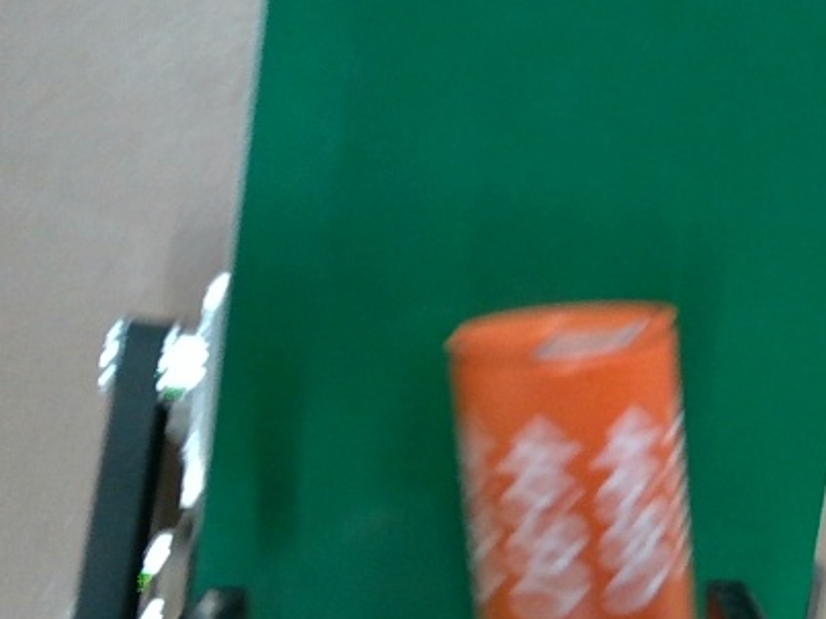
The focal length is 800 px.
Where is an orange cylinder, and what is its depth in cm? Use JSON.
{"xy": [562, 388], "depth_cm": 14.0}
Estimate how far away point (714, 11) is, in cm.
18.0
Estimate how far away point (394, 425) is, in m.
0.17
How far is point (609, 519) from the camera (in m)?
0.14
